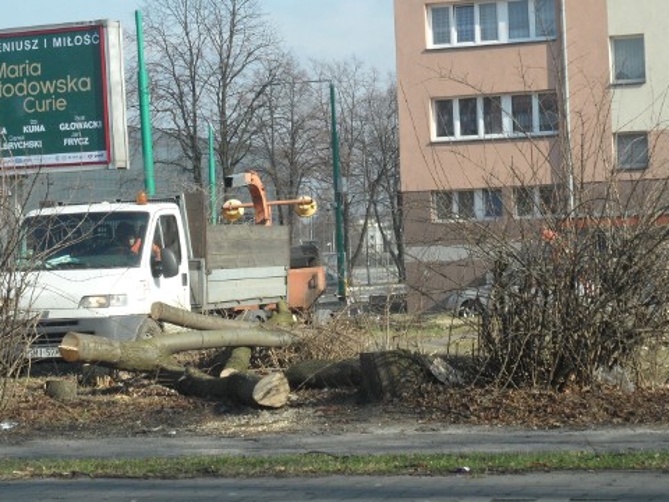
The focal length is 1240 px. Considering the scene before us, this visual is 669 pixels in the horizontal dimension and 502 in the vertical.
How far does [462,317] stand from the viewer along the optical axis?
12.9 meters

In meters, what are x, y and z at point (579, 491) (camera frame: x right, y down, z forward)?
(1.64, 1.61, 8.30)

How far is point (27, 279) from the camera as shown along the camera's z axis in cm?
1361

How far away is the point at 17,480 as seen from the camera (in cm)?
983

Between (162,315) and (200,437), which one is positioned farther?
(162,315)

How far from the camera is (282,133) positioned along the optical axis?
53.8 m

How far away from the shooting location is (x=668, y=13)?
38.0 m

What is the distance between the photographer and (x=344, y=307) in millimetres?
15556

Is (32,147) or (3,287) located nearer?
(3,287)

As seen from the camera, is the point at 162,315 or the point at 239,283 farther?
the point at 239,283

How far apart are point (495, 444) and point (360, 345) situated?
445 cm

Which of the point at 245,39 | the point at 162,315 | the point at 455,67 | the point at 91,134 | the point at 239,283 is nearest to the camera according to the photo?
the point at 162,315

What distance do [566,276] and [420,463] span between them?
3280 mm

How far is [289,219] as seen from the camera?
1813 inches

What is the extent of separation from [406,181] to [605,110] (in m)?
27.3

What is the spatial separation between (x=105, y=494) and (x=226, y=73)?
4298cm

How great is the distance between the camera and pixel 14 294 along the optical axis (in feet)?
44.2

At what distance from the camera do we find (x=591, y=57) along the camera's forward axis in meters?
38.5

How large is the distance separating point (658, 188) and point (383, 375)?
132 inches

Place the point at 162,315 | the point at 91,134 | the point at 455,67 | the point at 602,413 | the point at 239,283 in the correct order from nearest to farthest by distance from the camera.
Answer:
1. the point at 602,413
2. the point at 162,315
3. the point at 239,283
4. the point at 91,134
5. the point at 455,67

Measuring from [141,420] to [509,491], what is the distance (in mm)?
5537

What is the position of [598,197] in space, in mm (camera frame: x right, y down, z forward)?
(2590, -526, 12125)

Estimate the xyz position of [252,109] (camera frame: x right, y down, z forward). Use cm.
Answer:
(-332, -576, 5073)
